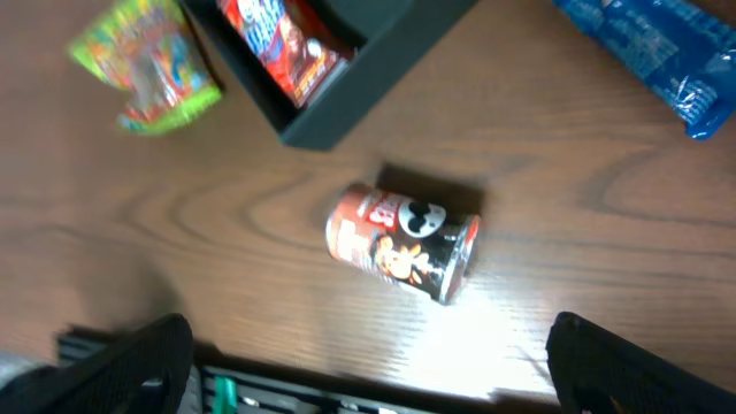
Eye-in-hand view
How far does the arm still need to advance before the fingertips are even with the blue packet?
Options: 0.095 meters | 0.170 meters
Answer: 0.170 meters
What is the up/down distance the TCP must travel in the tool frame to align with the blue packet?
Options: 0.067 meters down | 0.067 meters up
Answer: 0.067 meters up
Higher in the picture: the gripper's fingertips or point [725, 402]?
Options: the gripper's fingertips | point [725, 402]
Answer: the gripper's fingertips
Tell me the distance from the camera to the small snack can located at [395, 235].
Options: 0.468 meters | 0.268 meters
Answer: 0.268 meters
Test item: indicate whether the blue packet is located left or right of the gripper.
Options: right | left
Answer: right
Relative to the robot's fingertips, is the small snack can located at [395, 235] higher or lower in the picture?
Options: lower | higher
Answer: higher
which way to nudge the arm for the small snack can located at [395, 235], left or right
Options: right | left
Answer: right
